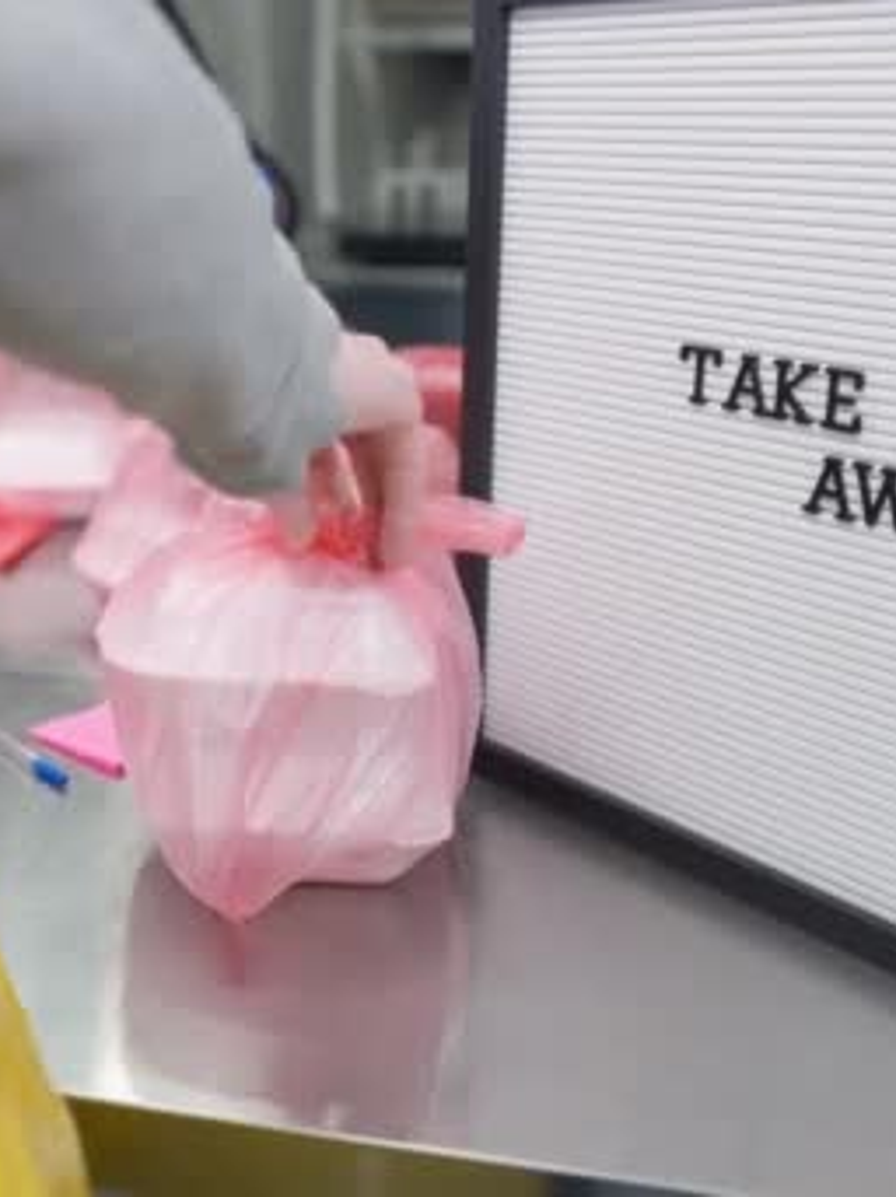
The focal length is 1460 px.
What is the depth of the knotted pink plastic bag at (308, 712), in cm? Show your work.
Edges: (249, 507), (247, 917)
Actual size: about 20.9 cm
Size in the image = sqrt((249 - 247)^2 + (917 - 507)^2) = 410 px
Depth = focal length * actual size / size in the image = 1460 * 20.9 / 410 = 74.4 cm
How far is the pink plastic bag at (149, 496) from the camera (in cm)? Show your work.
Edges: (170, 444), (90, 583)
Actual size: about 12.6 cm
Size in the image = sqrt((170 - 90)^2 + (583 - 444)^2) = 160 px
Depth = focal length * actual size / size in the image = 1460 * 12.6 / 160 = 115.0 cm
